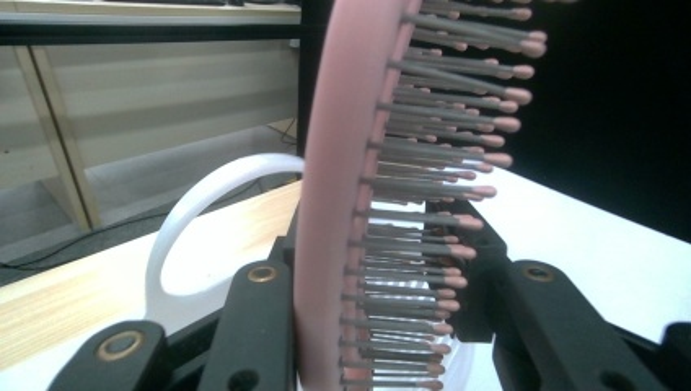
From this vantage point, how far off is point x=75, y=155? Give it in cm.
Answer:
The range from the camera to point x=75, y=155 is 112.0 cm.
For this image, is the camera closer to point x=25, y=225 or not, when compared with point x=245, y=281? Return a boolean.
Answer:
false
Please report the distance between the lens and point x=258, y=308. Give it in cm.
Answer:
As far as I can tell, point x=258, y=308 is 6.4 cm from the camera.
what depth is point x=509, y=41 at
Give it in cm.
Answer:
Point x=509, y=41 is at a depth of 7.0 cm.
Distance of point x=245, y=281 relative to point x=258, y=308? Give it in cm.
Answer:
As the crow flies, point x=258, y=308 to point x=245, y=281 is 1.0 cm.
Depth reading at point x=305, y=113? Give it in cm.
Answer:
Looking through the camera, point x=305, y=113 is about 130.3 cm away.
